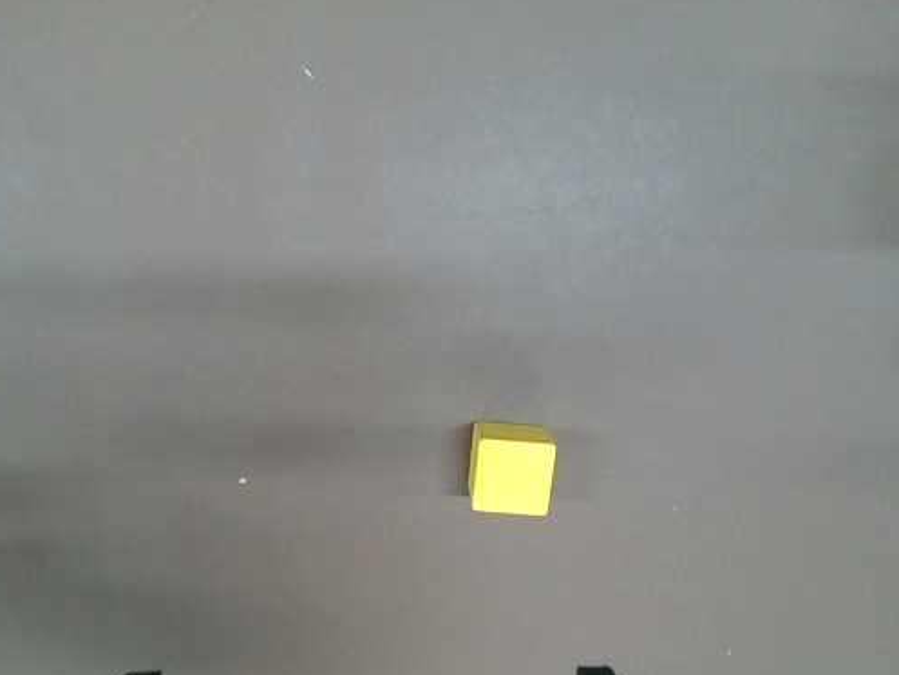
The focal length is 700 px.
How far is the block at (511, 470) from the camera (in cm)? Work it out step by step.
Physical size: about 6.0 cm
Endpoints: (509, 512), (515, 423)
Size in pixels = sqrt((515 - 509)^2 + (512 - 423)^2) = 89 px
Distance from the camera = focal length * physical size / size in pixels = 700 * 6.0 / 89 = 47.2 cm
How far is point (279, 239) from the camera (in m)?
0.461
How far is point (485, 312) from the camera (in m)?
0.471
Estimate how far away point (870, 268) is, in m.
0.459
